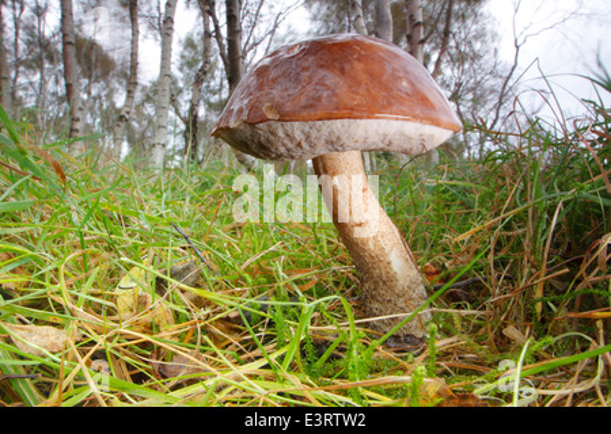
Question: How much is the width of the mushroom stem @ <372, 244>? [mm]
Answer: 27

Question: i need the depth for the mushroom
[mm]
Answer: 152

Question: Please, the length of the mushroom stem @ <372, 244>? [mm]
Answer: 104

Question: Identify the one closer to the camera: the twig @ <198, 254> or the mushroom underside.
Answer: mushroom underside

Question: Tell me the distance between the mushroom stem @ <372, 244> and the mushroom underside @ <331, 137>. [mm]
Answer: 66

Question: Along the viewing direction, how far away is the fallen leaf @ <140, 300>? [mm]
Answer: 187

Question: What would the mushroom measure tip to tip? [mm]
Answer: 129

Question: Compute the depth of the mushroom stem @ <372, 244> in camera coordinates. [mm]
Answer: 196

